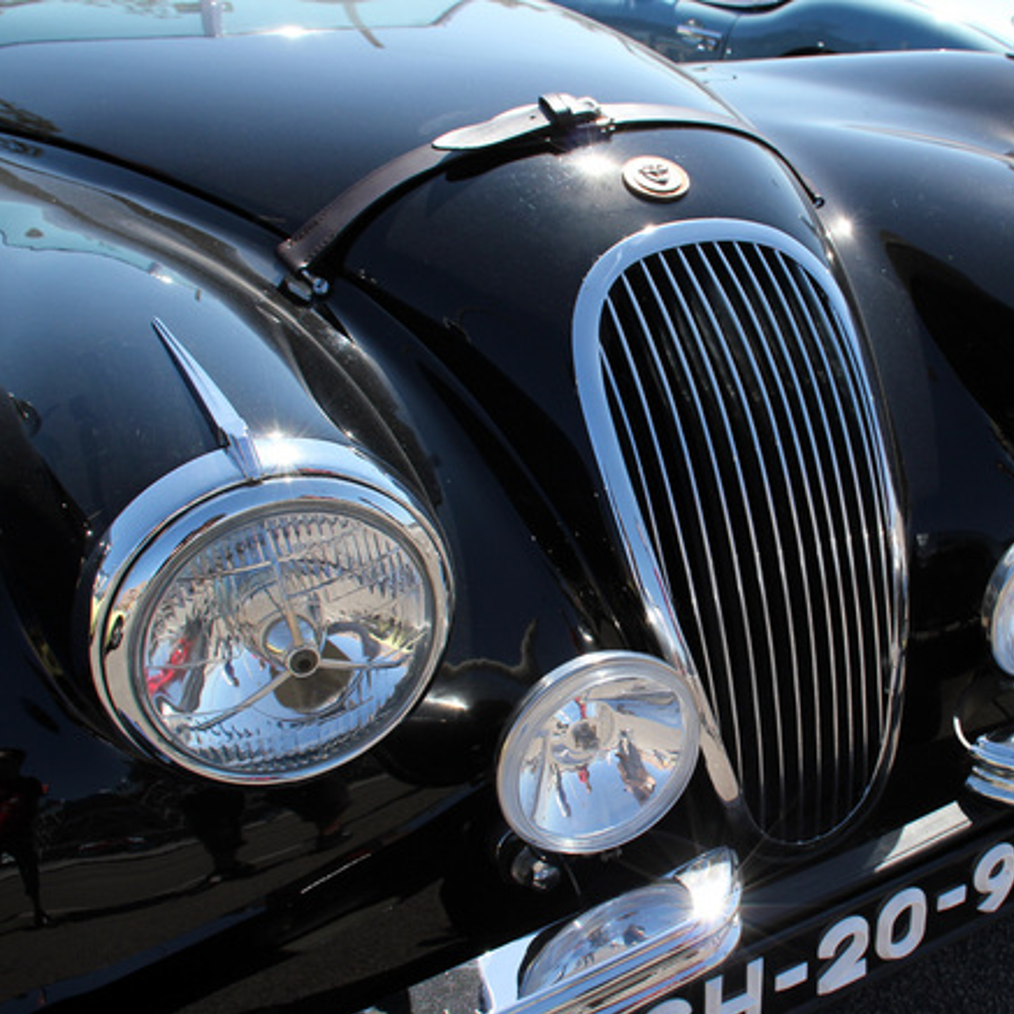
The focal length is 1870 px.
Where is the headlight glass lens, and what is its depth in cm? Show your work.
Position in the image: (277, 634)
Edges: (114, 699), (444, 569)
Apparent size = sqrt((444 - 114)**2 + (699 - 569)**2) = 355 px
Real size ~ 19.2 cm
Depth = focal length * real size / apparent size = 1870 * 19.2 / 355 = 101.1 cm
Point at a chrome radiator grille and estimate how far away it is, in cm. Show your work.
Position in the image: (759, 507)
Edges: (690, 228), (834, 827)
Apparent size = sqrt((834 - 690)**2 + (827 - 228)**2) = 616 px
Real size ~ 40.2 cm
Depth = focal length * real size / apparent size = 1870 * 40.2 / 616 = 122.0 cm
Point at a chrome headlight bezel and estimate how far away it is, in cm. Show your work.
Position in the image: (219, 516)
Edges: (93, 650), (428, 511)
Apparent size = sqrt((428 - 93)**2 + (650 - 511)**2) = 363 px
Real size ~ 19.1 cm
Depth = focal length * real size / apparent size = 1870 * 19.1 / 363 = 98.4 cm
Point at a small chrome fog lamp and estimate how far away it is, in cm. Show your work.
Position in the image: (599, 752)
Edges: (518, 834), (681, 674)
Apparent size = sqrt((681 - 518)**2 + (834 - 674)**2) = 228 px
Real size ~ 13.7 cm
Depth = focal length * real size / apparent size = 1870 * 13.7 / 228 = 112.4 cm
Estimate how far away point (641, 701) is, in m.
1.126
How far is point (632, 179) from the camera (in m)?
1.270
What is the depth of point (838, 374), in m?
1.257
